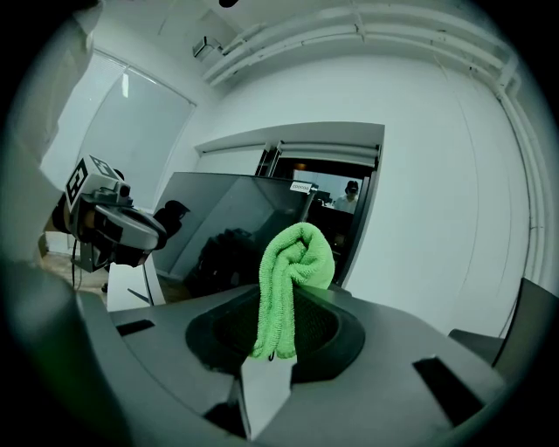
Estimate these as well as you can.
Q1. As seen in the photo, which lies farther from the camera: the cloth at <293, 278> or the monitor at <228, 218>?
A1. monitor

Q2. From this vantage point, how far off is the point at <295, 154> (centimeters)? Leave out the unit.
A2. 94.0

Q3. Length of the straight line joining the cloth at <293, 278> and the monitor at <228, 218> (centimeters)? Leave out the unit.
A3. 12.1

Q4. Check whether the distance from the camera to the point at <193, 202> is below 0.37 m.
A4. Yes.

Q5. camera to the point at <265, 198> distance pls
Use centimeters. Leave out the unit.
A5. 14.9

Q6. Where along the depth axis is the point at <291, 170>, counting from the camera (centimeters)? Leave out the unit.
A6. 106.4

